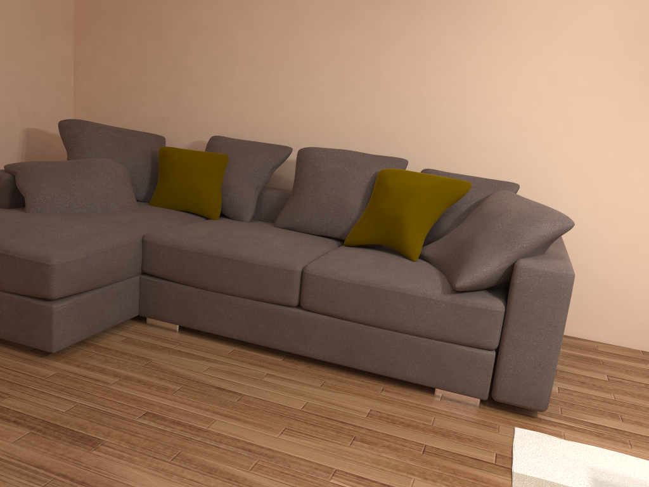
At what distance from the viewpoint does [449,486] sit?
2.12 m

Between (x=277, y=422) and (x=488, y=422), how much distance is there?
0.99 metres

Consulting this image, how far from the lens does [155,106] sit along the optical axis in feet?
15.5

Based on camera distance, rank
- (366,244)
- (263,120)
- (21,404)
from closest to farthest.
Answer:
(21,404)
(366,244)
(263,120)

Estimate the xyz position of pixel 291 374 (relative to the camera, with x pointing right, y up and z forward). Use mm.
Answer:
(-168, -675, 2900)

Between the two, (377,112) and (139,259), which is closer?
(139,259)

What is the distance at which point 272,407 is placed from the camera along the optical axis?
2.56 m

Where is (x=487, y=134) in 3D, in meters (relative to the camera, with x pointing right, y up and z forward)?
(1.12, 0.75, 3.88)

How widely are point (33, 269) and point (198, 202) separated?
136cm

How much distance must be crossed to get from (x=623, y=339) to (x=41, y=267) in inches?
142

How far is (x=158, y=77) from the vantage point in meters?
4.67

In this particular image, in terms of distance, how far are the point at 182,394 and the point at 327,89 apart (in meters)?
2.54

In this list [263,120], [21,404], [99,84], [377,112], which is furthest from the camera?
[99,84]

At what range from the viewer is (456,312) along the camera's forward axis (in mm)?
2680

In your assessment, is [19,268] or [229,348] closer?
[19,268]

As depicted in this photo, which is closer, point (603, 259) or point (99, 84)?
point (603, 259)

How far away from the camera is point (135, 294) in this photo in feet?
10.8

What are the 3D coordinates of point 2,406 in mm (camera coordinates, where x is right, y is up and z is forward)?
(-1340, -678, 2336)

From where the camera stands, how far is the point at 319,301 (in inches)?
115

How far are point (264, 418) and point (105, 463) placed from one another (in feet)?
2.22

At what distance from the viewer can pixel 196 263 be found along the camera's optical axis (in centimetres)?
312

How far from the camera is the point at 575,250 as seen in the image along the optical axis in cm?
382

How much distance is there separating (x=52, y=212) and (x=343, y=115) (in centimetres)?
210
